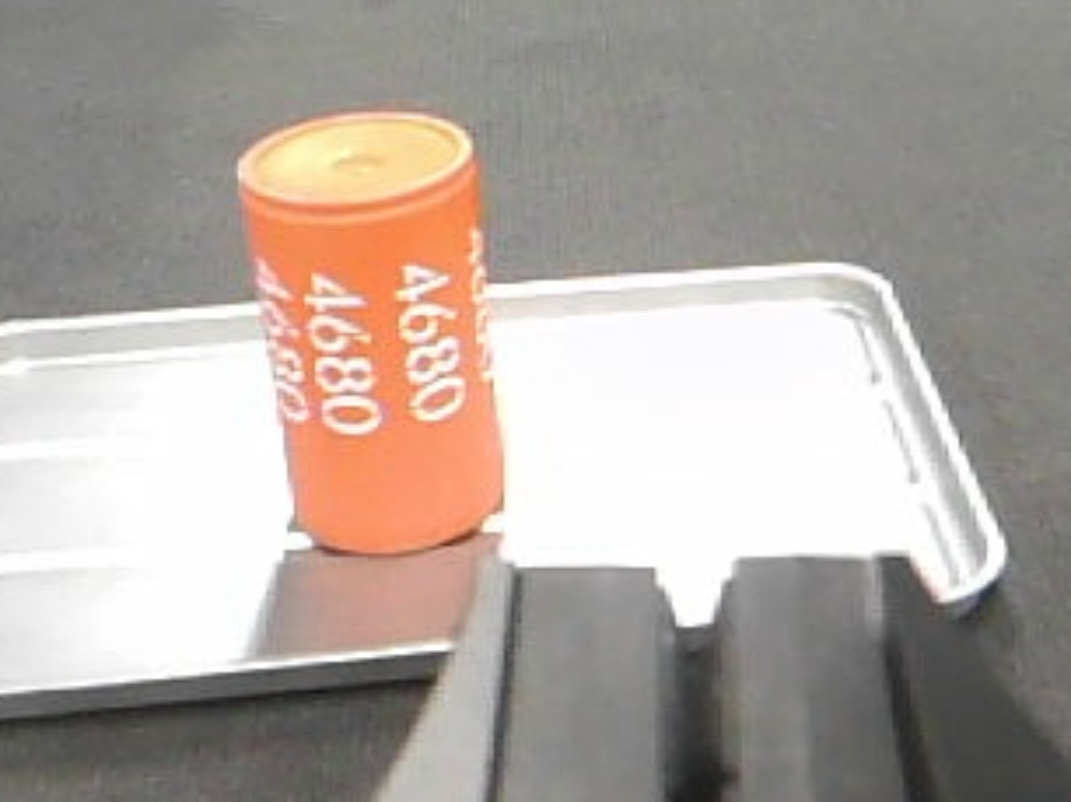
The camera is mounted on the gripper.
I'm about to grab the capacitor. How wide is it?
That'd be about 1.7 in.

Estimate the camera's range to the tray.
I'd say 14.4 in.

What is the length of the capacitor at its widest or tallest, whichever is longer?
Around 3.6 in, longest side.

